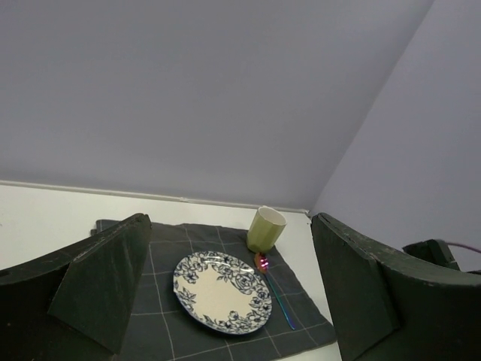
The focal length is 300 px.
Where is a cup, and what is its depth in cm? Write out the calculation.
Position in the image: (267, 226)
Edges: (254, 252), (275, 209)
Span in the image = √((275 - 254)² + (252 - 209)²) = 48 px
Actual span ≈ 12.7 cm
Distance = focal length · actual span / span in the image = 300 · 12.7 / 48 = 79.4 cm
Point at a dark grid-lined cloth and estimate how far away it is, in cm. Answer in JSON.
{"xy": [162, 332], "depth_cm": 48.2}
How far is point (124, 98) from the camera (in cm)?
68.4
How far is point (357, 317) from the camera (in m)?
0.094
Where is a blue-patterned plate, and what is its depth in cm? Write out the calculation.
Position in the image: (219, 289)
Edges: (177, 266), (267, 318)
Span in the image = √((267 - 177)² + (318 - 266)²) = 104 px
Actual span ≈ 21.2 cm
Distance = focal length · actual span / span in the image = 300 · 21.2 / 104 = 61.2 cm
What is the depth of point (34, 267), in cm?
8.1
